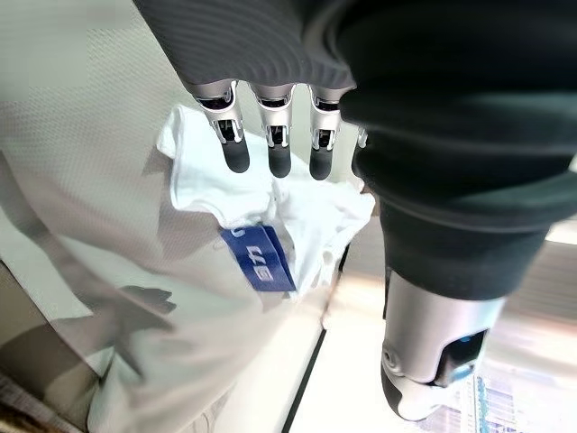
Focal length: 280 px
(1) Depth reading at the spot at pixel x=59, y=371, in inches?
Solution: ~13 inches
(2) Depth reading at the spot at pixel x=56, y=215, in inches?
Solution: ~9 inches
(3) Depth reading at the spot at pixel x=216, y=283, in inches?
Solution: ~12 inches
